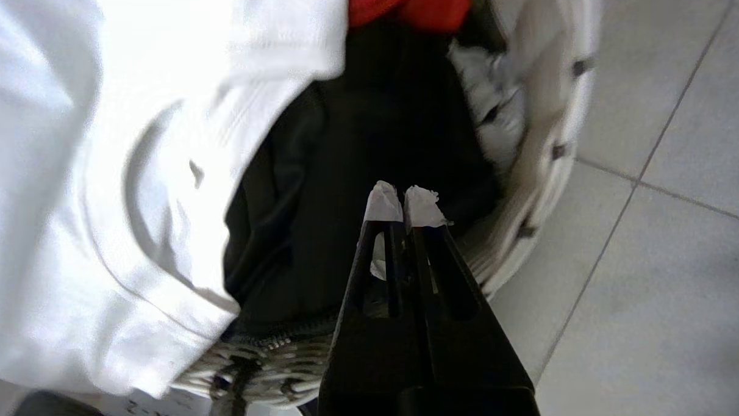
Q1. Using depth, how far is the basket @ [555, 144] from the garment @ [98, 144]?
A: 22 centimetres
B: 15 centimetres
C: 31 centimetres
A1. A

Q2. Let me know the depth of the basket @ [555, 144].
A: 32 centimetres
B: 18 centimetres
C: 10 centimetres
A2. B

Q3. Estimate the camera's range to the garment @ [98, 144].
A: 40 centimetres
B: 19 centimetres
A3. B

